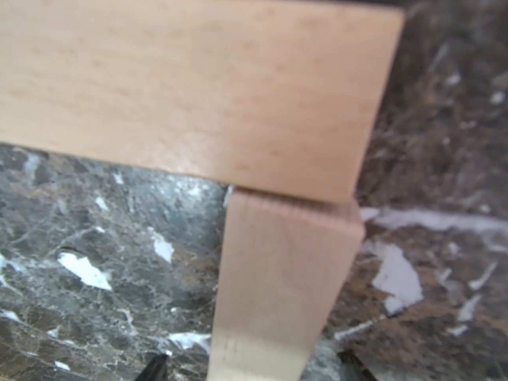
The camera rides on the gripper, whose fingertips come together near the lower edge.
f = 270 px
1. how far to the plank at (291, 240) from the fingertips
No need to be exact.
~6 centimeters
